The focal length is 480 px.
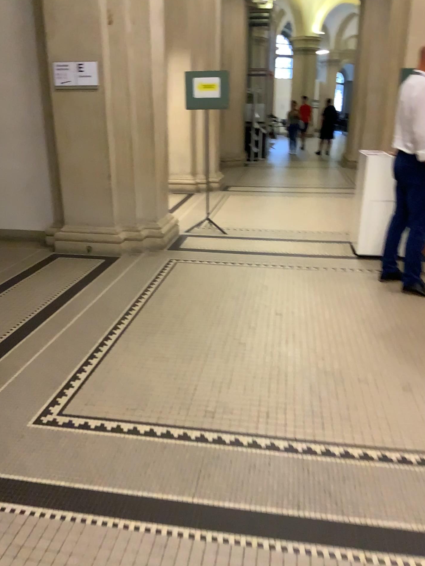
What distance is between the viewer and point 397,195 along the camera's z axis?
388 centimetres

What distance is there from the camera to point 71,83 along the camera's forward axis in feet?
14.7

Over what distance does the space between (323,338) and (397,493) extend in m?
1.38

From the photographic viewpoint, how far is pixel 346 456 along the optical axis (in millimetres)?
2095

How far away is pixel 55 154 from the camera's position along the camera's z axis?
4.97 m

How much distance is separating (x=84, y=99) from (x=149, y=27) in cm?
89

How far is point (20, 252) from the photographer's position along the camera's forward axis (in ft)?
16.0

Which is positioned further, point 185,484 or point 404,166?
point 404,166

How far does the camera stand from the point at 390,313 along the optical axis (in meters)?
3.58

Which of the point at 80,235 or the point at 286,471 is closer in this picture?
the point at 286,471

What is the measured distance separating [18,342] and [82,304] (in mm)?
684

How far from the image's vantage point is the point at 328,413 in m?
2.38

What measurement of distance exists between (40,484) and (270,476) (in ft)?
3.03

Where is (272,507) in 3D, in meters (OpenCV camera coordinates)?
(0.23, 0.85, 1.82)

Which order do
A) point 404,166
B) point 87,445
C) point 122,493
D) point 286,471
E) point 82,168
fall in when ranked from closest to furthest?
1. point 122,493
2. point 286,471
3. point 87,445
4. point 404,166
5. point 82,168

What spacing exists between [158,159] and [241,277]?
62.2 inches

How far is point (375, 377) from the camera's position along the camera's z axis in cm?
271

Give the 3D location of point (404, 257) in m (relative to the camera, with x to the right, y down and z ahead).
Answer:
(1.58, -0.21, 3.92)

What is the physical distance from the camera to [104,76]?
4.45 m

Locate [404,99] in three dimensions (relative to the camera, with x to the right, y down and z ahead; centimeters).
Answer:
(146, -140, 360)

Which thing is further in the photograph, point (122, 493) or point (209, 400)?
point (209, 400)

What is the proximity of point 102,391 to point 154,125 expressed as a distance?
3.06m

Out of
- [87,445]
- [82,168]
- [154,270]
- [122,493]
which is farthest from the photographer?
[82,168]
